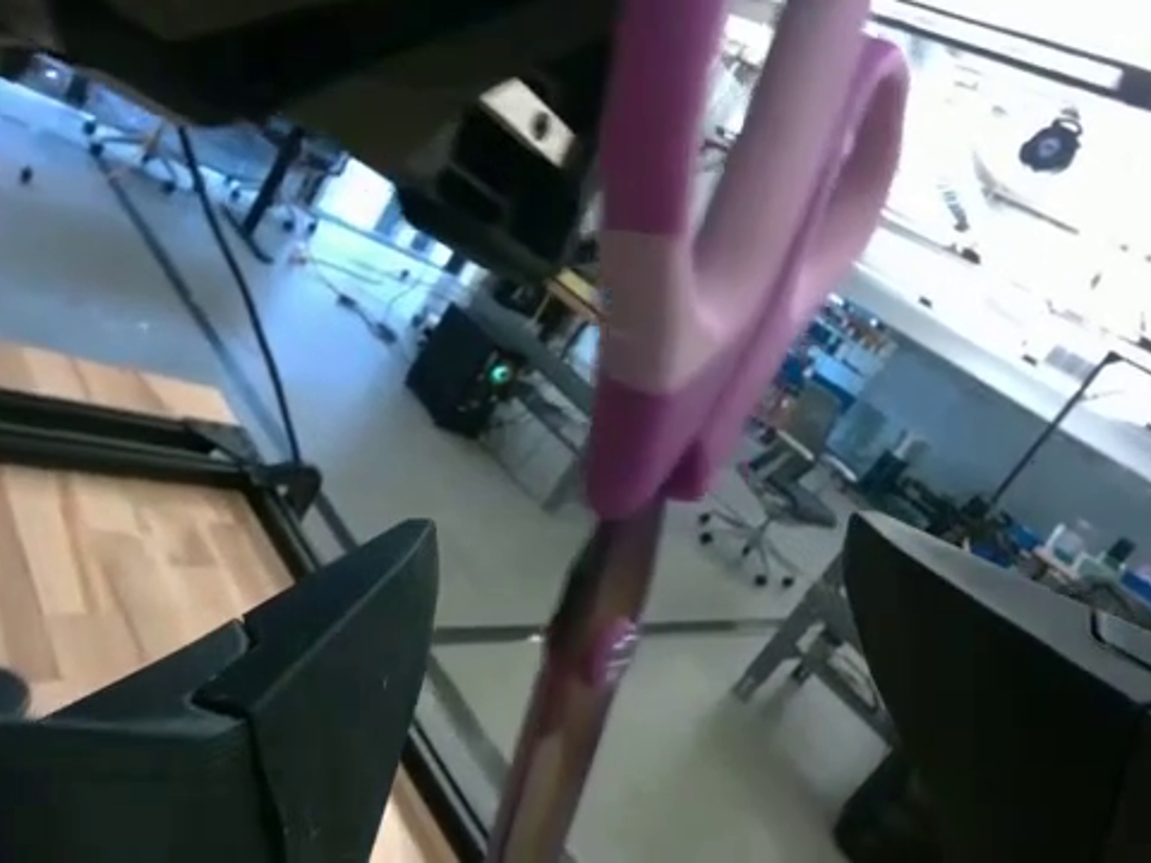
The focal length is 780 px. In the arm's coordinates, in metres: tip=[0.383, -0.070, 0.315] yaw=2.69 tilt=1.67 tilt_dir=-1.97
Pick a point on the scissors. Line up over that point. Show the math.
Scissors: pixel (720, 284)
Spot straight below the gripper: (662, 557)
Offset right in the picture ≈ -0.015 m, ignoring height (the point only appears right of the landing spot because of the viewpoint)
Offset up in the picture ≈ -0.012 m, ignoring height (the point only appears above the landing spot because of the viewpoint)
Picture right, in the arm's axes = (cos(yaw), sin(yaw)) = (cos(2.69), sin(2.69)) = (-0.900, 0.436)
Picture up, in the arm's axes = (-sin(yaw), cos(yaw)) = (-0.436, -0.900)
Move = offset right · picture right + offset up · picture up = -0.015 · (-0.900, 0.436) + (-0.012) · (-0.436, -0.900) = (0.019, 0.004) m
Target = tip + move = (0.383, -0.070) + (0.019, 0.004) = (0.402, -0.066) m
Length of the move = √(0.019² + 0.004²) = 0.019 m
Lined up already (within 0.02 m)? 0.019 < 0.02, so yes
